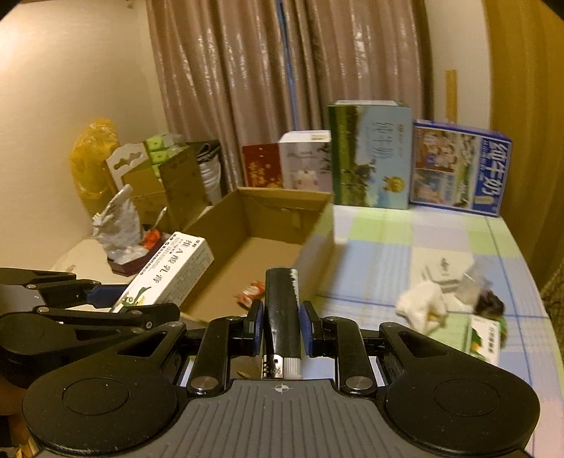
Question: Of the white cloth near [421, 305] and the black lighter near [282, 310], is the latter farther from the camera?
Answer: no

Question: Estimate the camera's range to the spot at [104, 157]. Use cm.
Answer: About 120.9 cm from the camera.

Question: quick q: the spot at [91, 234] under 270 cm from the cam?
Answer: yes

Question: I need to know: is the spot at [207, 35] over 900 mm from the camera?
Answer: yes

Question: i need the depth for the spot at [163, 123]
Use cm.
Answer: Around 178.7 cm.

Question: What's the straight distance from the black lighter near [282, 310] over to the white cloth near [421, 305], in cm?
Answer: Just about 29.6 cm.

